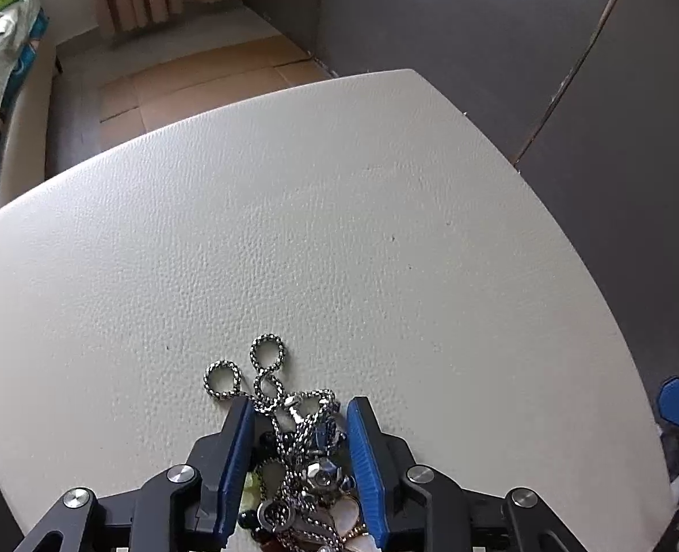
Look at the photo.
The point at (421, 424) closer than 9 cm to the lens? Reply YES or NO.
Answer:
NO
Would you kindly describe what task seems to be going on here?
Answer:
The gripper seems to be picking up or placing a pile of jewellery-like chains and beads.
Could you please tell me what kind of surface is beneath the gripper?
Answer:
A pale, textured, leather-like surface
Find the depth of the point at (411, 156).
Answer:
18.5 cm
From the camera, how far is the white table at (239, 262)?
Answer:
14.4 cm
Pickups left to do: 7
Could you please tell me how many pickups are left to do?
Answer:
There are 7 pickups left to do.
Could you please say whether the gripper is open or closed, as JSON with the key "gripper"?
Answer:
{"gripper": "open"}
